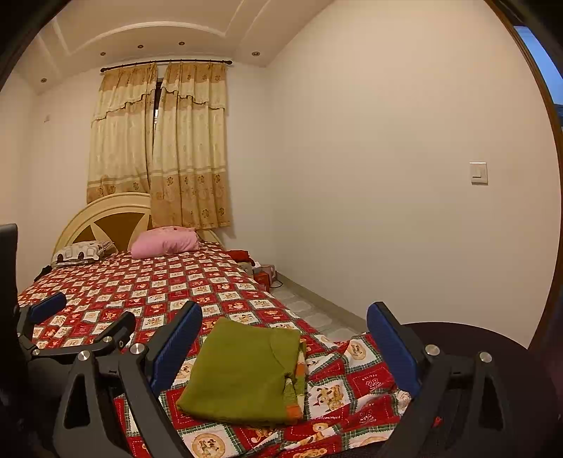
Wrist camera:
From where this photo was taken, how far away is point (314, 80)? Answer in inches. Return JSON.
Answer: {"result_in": 55.0}
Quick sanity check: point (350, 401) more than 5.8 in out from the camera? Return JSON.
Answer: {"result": true}
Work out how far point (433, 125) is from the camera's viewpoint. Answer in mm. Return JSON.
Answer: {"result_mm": 744}
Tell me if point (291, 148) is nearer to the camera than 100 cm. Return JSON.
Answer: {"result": false}
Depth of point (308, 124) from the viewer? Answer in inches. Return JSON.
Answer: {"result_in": 61.9}
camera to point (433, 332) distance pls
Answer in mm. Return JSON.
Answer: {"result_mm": 475}
